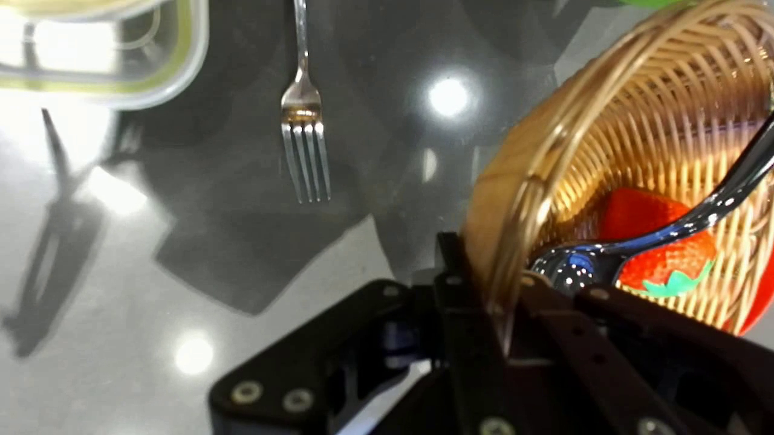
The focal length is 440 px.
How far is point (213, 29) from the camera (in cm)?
23.3
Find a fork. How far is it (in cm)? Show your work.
Position in the image: (301, 93)
Edges: (280, 104), (321, 99)
Size in pixels = √((321 - 280)² + (104 - 99)²) = 41 px
Real size ≈ 2.4 cm
Depth = focal length × real size / size in pixels = 440 × 2.4 / 41 = 25.8 cm
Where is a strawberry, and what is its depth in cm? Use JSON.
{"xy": [671, 260], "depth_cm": 18.2}
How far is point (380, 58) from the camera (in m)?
0.28
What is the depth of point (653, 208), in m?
0.19
